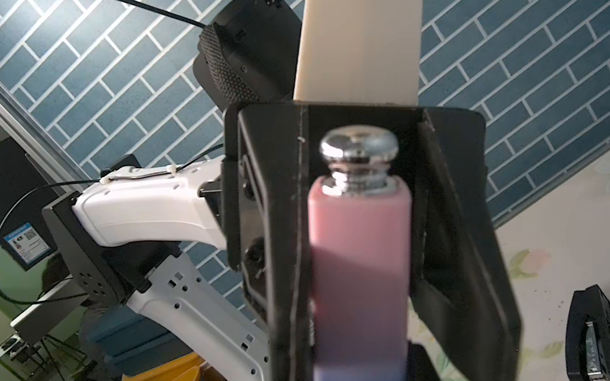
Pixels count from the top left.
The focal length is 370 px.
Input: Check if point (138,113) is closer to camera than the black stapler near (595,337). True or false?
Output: false
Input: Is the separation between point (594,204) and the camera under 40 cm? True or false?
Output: false
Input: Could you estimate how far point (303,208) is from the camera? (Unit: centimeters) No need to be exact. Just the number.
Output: 9
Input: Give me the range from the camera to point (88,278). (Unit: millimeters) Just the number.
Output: 416
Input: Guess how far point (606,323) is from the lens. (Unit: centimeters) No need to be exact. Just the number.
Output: 36
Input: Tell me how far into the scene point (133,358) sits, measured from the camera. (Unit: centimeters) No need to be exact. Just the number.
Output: 91
